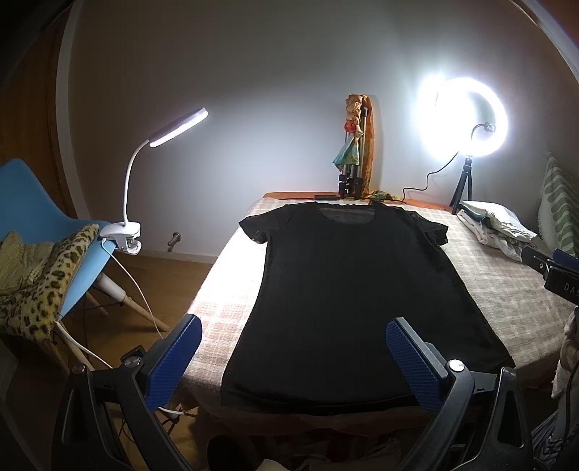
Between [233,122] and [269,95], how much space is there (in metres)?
0.149

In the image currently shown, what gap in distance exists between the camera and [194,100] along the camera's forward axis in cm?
58.4

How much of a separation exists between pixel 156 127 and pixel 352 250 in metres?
0.816

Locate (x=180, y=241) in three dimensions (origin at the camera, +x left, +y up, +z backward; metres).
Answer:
(0.504, 0.042, -0.920)

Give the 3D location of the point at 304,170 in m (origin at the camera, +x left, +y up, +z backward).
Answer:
(-0.044, 0.260, -0.692)

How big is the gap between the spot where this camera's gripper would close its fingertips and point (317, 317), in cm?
18.5

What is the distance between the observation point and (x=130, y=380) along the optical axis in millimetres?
52

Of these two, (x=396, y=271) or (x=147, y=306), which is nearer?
(x=396, y=271)

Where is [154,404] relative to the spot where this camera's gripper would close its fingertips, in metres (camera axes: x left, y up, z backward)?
(0.050, -0.022, 0.075)

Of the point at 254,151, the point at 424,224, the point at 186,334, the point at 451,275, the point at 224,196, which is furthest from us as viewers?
the point at 224,196

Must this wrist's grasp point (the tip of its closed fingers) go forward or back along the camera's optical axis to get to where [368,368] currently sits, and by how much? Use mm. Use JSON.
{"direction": "forward", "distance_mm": 101}

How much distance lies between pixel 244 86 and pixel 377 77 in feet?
1.354

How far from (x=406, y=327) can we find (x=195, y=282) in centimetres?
89.1

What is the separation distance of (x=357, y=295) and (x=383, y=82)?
2.054ft

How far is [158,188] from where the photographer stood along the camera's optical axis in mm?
787

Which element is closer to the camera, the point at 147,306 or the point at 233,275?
the point at 233,275

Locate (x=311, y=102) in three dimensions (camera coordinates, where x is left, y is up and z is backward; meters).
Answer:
(-0.063, 0.448, -0.566)

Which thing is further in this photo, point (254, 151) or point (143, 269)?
point (143, 269)

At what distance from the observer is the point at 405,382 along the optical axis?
20.5cm

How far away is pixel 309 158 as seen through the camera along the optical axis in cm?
66.9

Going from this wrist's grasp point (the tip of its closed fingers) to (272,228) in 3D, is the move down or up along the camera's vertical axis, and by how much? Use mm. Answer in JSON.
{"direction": "up", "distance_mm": 84}

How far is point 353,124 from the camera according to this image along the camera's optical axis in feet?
1.721

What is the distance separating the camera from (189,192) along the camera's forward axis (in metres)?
0.785

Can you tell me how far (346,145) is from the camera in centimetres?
56.8

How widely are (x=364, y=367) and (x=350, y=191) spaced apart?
1.798ft

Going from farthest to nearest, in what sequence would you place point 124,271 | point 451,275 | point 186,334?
point 124,271
point 451,275
point 186,334

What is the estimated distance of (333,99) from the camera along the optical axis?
0.551m
